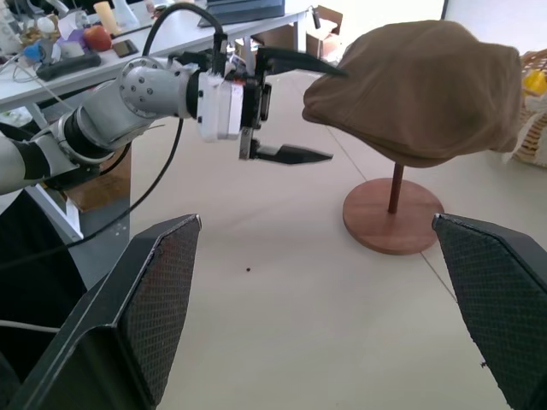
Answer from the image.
cap (x, y) - (422, 90)
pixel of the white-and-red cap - No white-and-red cap in view
